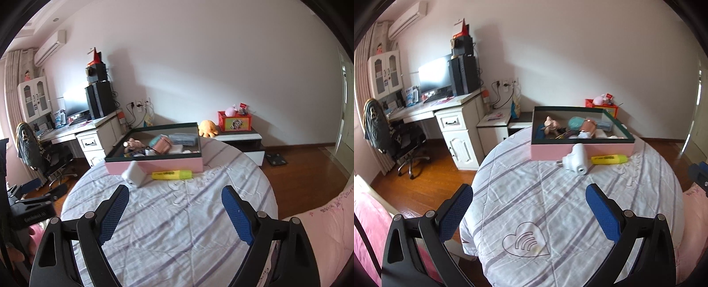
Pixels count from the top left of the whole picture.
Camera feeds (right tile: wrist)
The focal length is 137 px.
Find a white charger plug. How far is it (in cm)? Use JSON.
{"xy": [575, 160], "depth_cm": 26.4}
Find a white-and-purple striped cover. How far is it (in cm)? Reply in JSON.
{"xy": [542, 210], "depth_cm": 21.2}
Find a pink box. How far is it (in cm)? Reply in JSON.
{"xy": [608, 149], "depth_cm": 29.5}
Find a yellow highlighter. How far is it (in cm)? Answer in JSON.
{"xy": [610, 159], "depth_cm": 29.0}
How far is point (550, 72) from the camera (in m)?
1.238
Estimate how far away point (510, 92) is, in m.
1.360
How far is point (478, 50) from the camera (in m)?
1.119
